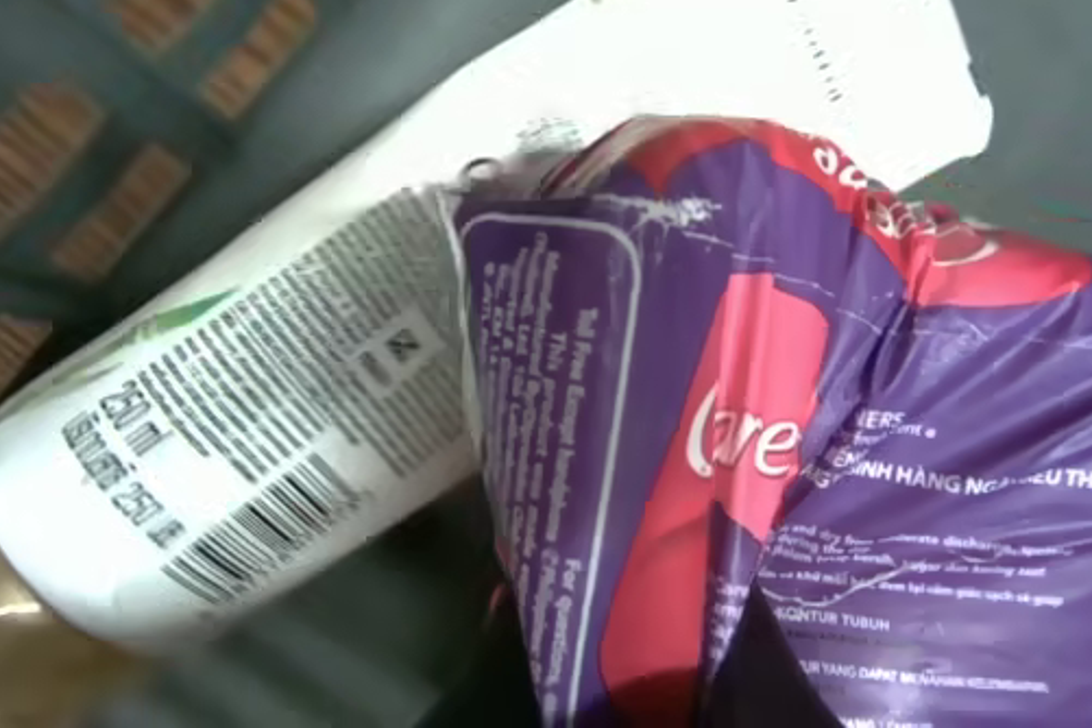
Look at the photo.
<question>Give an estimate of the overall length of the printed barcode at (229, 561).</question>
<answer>close to 0.027m</answer>
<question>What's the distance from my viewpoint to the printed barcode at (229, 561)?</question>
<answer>I'd estimate 0.105m.</answer>
